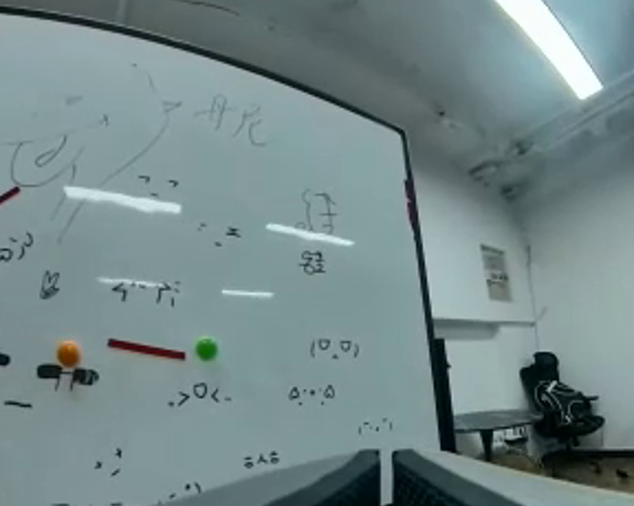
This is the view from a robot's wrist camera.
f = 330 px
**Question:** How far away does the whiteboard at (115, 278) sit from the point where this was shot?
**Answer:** 0.45 metres

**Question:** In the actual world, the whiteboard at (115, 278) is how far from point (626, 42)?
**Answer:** 3.69 metres

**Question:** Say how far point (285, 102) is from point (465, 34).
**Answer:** 2.25 metres

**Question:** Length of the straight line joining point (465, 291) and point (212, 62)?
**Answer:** 2.61 metres

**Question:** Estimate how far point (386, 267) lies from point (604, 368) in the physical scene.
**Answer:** 3.26 metres

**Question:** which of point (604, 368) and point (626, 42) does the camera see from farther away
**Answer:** point (604, 368)

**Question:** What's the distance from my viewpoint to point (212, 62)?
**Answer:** 0.66 metres

